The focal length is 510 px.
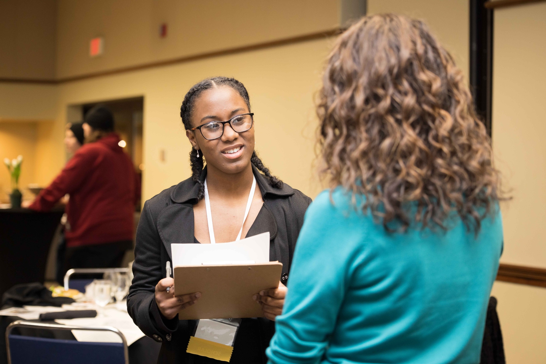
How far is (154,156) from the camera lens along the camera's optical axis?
5945 mm

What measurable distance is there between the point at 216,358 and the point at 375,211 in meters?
0.81

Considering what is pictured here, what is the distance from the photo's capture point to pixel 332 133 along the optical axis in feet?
3.02

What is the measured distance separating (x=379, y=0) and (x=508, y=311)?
2.47 meters

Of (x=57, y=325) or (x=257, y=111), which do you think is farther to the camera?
(x=257, y=111)

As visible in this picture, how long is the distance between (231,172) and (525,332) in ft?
8.79

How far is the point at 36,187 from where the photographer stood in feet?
16.6

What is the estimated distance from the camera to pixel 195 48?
18.1ft

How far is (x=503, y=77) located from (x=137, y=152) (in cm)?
469

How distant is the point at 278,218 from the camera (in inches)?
60.7

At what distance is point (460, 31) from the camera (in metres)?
3.63

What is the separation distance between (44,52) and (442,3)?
5.84m

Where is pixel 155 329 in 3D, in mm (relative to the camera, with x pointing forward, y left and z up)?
(1430, 326, -411)

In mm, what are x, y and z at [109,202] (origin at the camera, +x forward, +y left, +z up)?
(4027, 1278, -163)

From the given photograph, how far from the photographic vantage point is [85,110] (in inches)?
292

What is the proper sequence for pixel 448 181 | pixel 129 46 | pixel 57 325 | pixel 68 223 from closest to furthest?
pixel 448 181 < pixel 57 325 < pixel 68 223 < pixel 129 46

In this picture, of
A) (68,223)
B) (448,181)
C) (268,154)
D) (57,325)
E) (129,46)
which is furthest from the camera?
(129,46)

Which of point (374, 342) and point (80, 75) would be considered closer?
point (374, 342)

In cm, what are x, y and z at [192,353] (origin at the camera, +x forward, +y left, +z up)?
(146, 23, -49)

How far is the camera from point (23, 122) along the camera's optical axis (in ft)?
25.7

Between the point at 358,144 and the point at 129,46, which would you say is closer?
the point at 358,144

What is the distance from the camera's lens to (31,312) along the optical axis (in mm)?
2357

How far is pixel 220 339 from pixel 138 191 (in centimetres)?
344
